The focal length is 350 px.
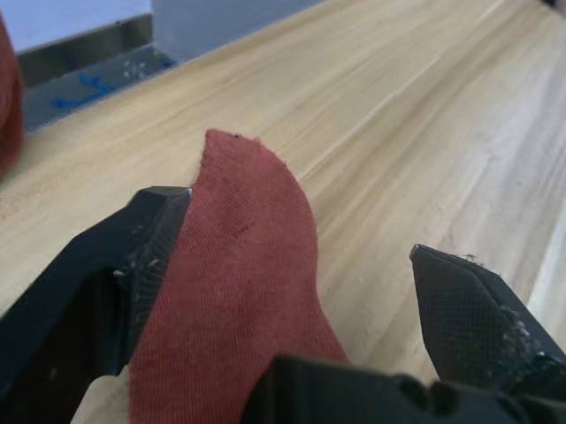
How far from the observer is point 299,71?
0.811ft

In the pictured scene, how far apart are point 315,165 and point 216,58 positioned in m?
0.103

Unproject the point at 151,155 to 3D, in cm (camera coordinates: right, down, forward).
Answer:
(-6.2, -2.6, 16.3)

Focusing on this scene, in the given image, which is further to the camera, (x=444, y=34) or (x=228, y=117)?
(x=444, y=34)

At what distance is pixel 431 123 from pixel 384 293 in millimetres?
132

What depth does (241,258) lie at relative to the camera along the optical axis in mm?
136

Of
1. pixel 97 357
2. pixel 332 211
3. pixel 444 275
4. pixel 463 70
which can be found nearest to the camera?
pixel 97 357

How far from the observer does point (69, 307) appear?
0.181 feet

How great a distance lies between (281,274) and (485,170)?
15.4 centimetres

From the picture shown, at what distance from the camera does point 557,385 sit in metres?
0.061

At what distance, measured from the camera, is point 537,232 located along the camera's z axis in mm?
192

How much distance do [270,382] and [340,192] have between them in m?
0.145

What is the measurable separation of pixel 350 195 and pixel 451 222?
5.8 centimetres

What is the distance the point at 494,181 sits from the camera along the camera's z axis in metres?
0.209

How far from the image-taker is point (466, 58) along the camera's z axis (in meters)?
0.282

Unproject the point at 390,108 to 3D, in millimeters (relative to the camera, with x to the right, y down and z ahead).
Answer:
(74, -70, 237)

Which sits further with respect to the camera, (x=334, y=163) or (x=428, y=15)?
(x=428, y=15)

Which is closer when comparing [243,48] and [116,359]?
[116,359]

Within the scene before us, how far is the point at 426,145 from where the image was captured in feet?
0.722

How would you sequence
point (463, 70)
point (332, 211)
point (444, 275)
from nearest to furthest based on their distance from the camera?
point (444, 275) → point (332, 211) → point (463, 70)

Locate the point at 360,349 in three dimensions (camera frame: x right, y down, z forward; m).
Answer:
(0.032, 0.057, 0.142)

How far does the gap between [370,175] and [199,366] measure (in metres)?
0.141

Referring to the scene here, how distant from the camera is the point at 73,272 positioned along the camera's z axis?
0.059 meters
